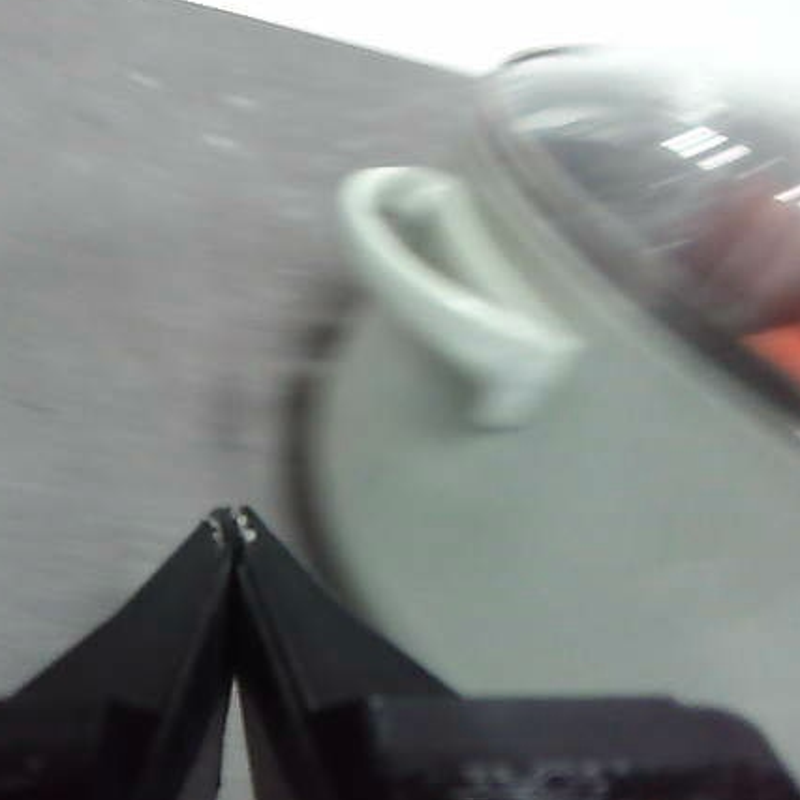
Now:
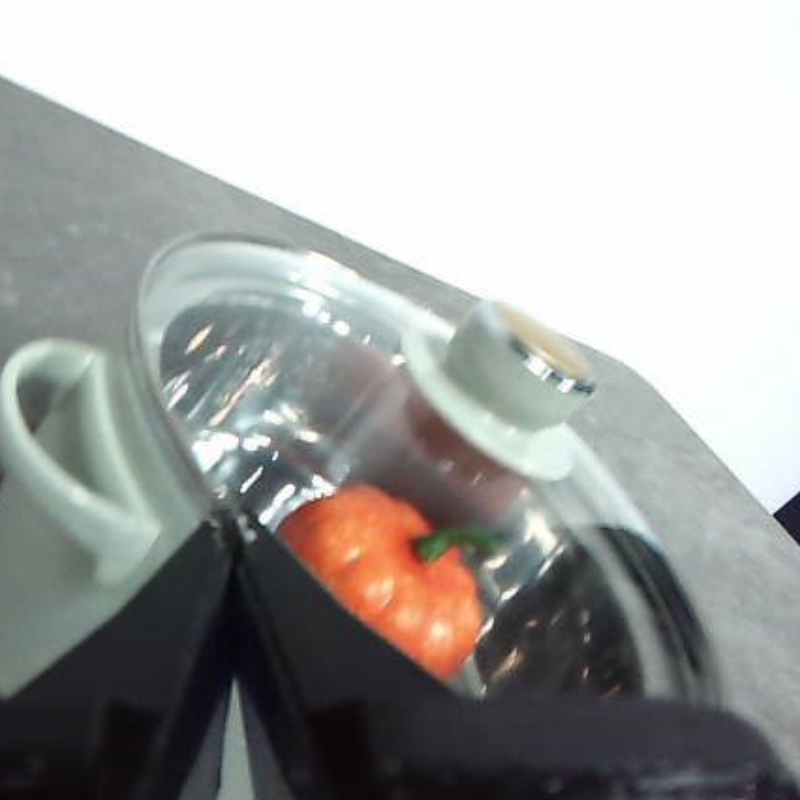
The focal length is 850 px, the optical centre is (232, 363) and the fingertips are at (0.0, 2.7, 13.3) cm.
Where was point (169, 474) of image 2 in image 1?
[577, 278]
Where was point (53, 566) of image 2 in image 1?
[420, 414]
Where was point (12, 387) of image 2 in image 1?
[365, 212]
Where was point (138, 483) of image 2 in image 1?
[538, 294]
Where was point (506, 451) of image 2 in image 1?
out of view
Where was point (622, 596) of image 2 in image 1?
out of view
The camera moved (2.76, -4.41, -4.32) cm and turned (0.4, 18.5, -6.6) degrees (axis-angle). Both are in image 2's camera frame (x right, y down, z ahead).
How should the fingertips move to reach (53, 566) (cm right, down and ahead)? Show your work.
Same point in image 1: (420, 414)
Lens distortion: small
With the camera's turn undone = (420, 414) rotated by (-0.4, -18.5, 6.6) degrees = (136, 424)
Shift in y = 424 − 566 = -142 px
Pixels from centre = 424 − 363 = 61 px
Depth = (focal length × move down − pixels from centre × move ahead) / shift = (850 × (-4.41) − 61 × (-4.32)) / (-142) = (-3748.5 − (-263.52)) / (-142) = -3484.98 / (-142) = 24.5 cm
Right of the camera = (x − centre x) × depth / focal length = (53 − 232) × 24.5 / 850 = -5.2 cm
Down from the camera = (y − centre y) × depth / focal length = (566 − 363) × 24.5 / 850 = 5.9 cm
Offset = (right, down, depth) − fingertips = (-5.2, 5.9, 24.5) − (0.0, 2.7, 13.3) = (-5.2, 3.2, 11.2) cm
If I closed now, would that point be between the fingertips? no
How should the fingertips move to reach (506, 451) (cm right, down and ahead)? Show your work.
Same point in image 1: out of view, so can't triangulate
Depth by eye ≈ 26.3 cm
Right of the camera = (x − centre x) × depth / focal length = (506 − 232) × 26.3 / 850 = 8.5 cm
Down from the camera = (y − centre y) × depth / focal length = (451 − 363) × 26.3 / 850 = 2.7 cm
Offset = (right, down, depth) − fingertips = (8.5, 2.7, 26.3) − (0.0, 2.7, 13.3) = (8.5, 0.0, 13.0) cm
If I closed now, would that point be between the fingertips? no
